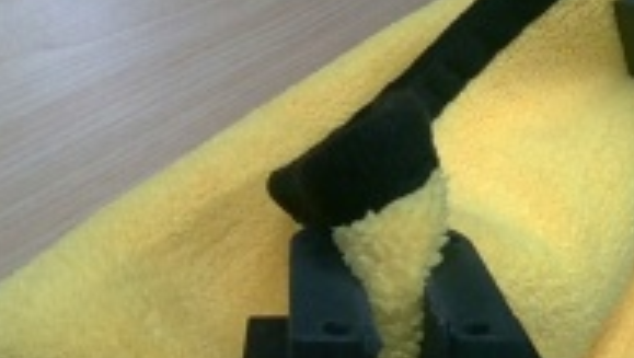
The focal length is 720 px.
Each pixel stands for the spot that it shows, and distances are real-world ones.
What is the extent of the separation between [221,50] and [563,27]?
0.116 m

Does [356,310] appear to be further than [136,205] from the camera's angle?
No

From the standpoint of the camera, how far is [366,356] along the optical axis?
76mm

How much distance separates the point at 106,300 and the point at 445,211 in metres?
0.062

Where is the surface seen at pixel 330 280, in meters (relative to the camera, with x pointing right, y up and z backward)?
(0.002, -0.013, -0.089)

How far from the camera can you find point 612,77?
15.9cm

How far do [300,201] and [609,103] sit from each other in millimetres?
82

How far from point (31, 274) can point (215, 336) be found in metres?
0.044

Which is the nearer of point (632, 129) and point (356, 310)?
point (356, 310)

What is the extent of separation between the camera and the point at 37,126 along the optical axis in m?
0.201

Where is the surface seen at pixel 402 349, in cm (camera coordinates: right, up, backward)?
(1.1, -2.2, -8.9)

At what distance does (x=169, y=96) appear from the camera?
0.714ft

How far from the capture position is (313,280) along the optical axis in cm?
8.9

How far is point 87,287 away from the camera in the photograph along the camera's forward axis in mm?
131

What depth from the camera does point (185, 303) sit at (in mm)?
120

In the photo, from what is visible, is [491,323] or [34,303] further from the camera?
[34,303]

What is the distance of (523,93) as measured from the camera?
0.506 ft

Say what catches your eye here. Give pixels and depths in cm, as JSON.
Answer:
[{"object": "yellow cloth", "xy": [569, 156], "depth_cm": 13.7}]
